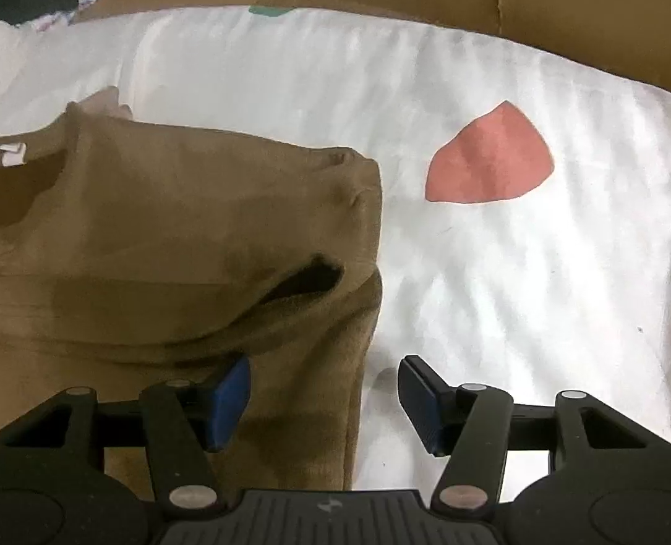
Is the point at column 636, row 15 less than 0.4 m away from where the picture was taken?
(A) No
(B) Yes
(B)
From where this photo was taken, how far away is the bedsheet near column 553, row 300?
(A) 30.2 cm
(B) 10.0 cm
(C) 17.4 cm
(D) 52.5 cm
(C)
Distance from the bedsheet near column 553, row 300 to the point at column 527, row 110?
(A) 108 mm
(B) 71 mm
(A)
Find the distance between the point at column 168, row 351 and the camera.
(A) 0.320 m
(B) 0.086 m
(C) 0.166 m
(C)
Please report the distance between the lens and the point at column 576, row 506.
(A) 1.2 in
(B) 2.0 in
(B)
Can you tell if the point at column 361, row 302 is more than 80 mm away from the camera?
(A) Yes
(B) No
(A)
